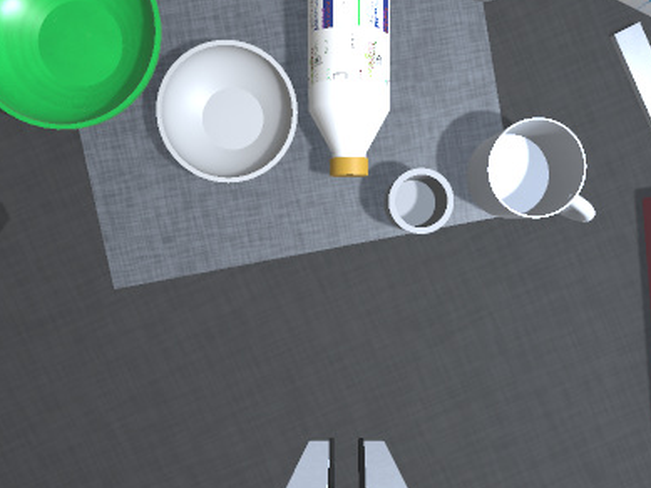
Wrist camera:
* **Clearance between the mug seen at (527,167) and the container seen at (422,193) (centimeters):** 2
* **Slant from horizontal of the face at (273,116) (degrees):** 31
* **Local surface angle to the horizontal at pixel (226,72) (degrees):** 32
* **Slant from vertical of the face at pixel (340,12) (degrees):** 76
